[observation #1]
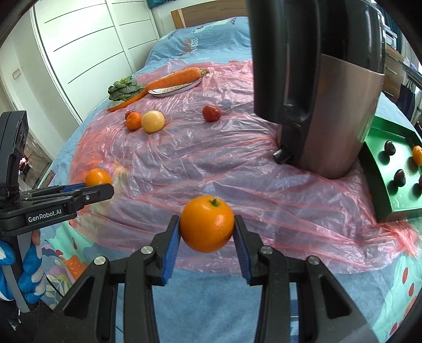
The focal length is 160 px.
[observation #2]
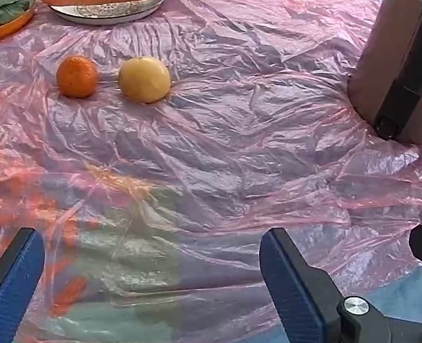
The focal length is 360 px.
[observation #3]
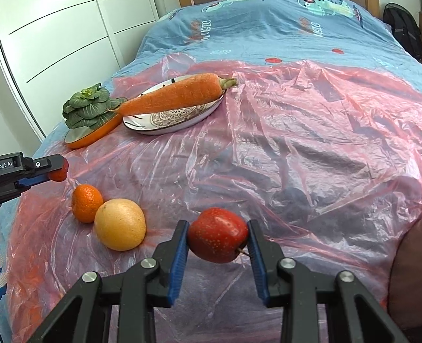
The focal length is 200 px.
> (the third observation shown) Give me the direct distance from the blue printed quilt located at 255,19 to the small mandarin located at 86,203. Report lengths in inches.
Somewhere around 37.4 in.
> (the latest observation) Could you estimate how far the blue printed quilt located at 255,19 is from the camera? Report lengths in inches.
About 27.7 in from the camera.
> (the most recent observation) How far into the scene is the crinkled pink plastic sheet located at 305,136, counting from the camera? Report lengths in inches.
Roughly 7.7 in.
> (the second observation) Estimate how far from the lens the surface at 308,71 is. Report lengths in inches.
About 16.2 in.
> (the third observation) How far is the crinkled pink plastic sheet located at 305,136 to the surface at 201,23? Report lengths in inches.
37.8 in or so.
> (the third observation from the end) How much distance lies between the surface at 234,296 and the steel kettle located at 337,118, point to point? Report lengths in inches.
Straight line: 8.1 in.
